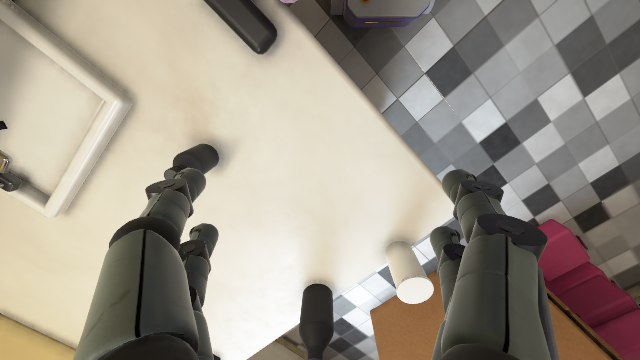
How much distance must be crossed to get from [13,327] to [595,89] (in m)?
2.733

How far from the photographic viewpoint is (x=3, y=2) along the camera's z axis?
39.9 centimetres

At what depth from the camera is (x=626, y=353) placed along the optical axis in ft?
4.081

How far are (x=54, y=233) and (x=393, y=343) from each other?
1855mm

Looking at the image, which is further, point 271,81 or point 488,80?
point 488,80

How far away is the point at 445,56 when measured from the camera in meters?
1.187

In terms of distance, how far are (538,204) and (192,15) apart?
2.057m

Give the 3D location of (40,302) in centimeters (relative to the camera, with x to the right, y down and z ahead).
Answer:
(-89.8, 39.4, 72.9)

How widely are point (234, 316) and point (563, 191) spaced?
2020 millimetres

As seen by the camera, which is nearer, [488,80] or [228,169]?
[228,169]

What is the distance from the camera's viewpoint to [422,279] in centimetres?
48.3

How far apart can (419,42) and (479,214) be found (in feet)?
4.522

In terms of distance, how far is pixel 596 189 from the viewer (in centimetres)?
145.3

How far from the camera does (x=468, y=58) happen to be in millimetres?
1188

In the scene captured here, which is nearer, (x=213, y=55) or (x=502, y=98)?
(x=213, y=55)

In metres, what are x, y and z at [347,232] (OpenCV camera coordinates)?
(0.072, 0.138, 0.597)

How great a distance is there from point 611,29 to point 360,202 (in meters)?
1.664

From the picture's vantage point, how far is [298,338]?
82.13 inches

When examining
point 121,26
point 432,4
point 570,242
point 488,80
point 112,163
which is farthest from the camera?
point 570,242

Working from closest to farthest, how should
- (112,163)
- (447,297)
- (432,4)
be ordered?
(447,297) < (112,163) < (432,4)

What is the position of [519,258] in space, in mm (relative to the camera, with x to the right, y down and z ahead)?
(53, 21, 60)

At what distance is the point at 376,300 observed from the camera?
1877mm

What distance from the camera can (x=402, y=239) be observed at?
1.974 feet
